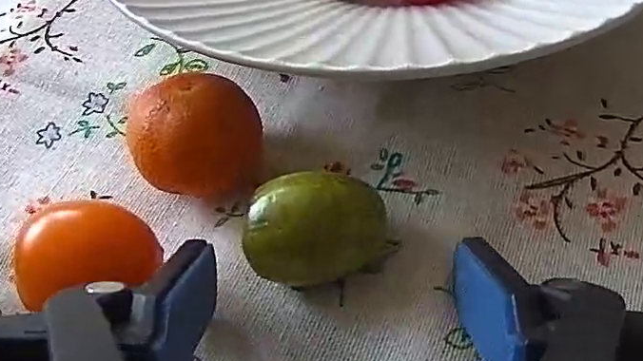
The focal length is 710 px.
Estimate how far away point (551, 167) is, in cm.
18.8
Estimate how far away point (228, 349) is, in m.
0.158
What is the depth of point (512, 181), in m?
0.185
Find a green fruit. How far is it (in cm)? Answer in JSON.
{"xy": [316, 227], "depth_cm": 15.7}
